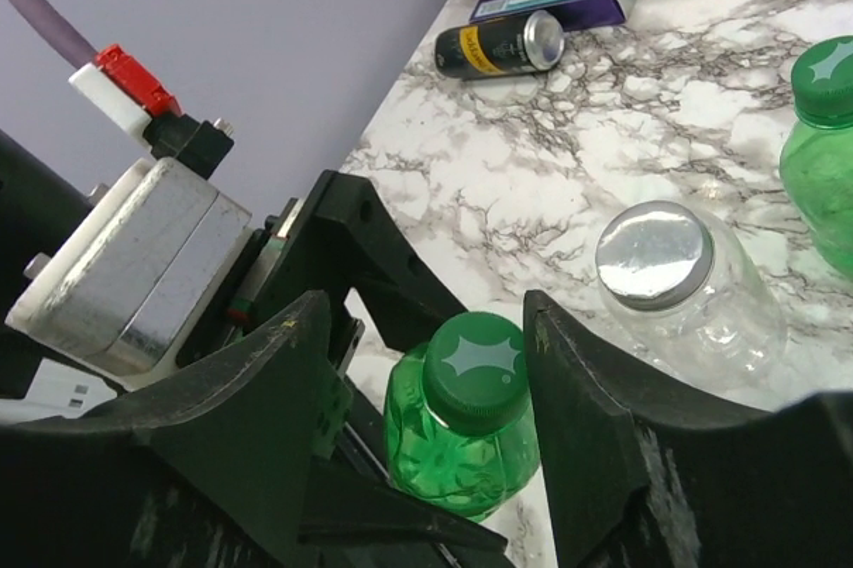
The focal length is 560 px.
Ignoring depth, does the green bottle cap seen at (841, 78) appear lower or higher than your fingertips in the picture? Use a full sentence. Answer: In the picture, the green bottle cap seen at (841, 78) appears higher than the fingertips.
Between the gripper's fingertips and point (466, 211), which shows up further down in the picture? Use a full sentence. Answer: In the picture, the gripper's fingertips appear further down.
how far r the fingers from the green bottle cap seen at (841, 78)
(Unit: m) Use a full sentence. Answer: The Euclidean distance from the gripper fingertips to the green bottle cap seen at (841, 78) is 0.178 meters.
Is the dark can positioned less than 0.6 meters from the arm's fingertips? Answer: Yes
